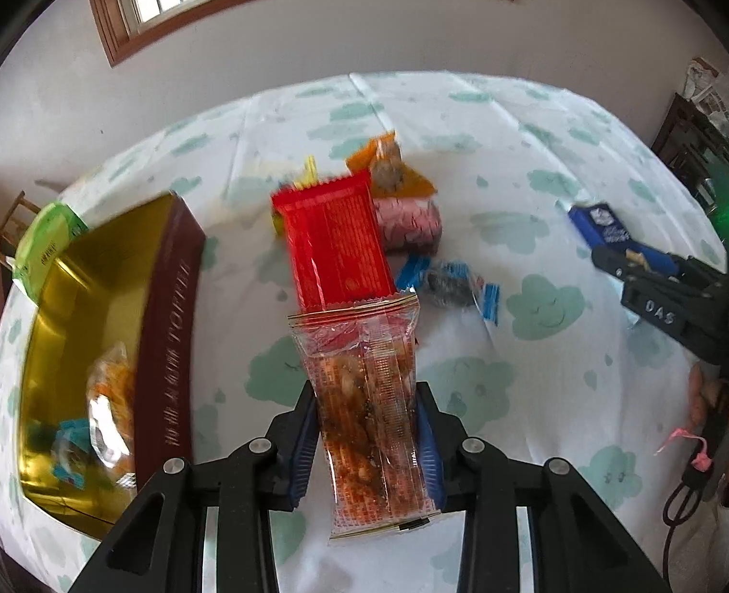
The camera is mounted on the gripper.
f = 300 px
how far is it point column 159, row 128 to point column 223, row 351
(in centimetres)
124.7
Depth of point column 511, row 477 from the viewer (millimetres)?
58
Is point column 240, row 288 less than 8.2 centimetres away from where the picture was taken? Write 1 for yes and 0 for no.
0
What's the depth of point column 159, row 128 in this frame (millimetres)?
848
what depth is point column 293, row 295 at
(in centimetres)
18.3
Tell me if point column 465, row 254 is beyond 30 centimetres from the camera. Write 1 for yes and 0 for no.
0
